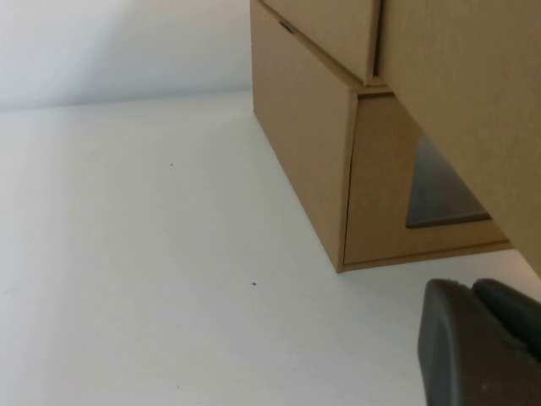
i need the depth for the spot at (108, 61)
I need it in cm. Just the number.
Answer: 64.7
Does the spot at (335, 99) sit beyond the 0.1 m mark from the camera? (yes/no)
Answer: yes
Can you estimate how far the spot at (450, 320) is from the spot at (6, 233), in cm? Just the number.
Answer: 41.2
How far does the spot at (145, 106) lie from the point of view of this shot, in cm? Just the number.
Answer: 66.0
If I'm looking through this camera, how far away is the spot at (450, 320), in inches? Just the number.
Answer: 3.7
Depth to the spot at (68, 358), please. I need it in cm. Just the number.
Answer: 30.7
